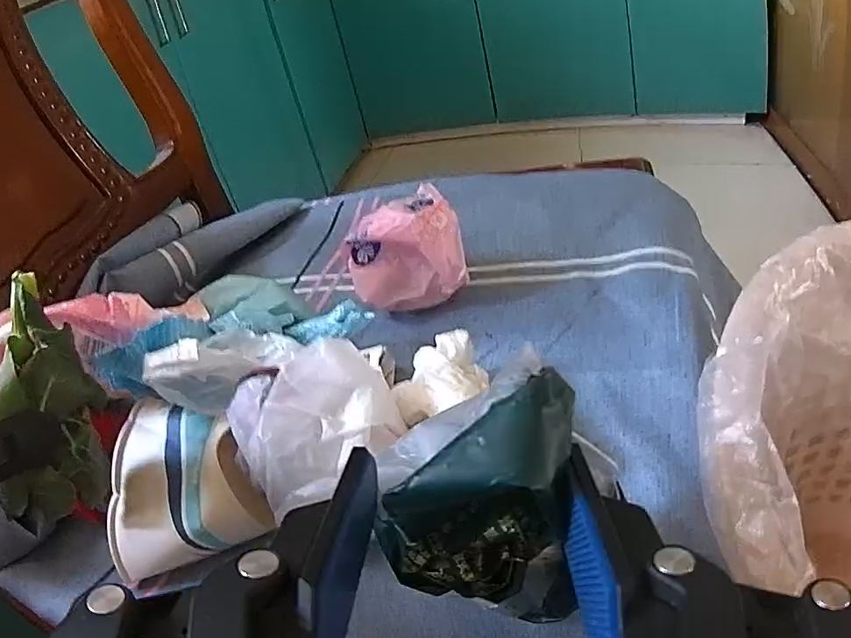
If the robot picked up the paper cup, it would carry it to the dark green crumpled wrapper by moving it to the right in the frame.
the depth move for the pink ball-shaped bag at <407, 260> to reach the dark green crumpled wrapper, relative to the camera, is closer
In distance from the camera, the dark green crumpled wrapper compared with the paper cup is closer.
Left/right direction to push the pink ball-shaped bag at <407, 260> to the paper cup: left.
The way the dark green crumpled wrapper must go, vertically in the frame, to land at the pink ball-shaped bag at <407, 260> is up.
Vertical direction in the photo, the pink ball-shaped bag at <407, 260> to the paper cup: down.
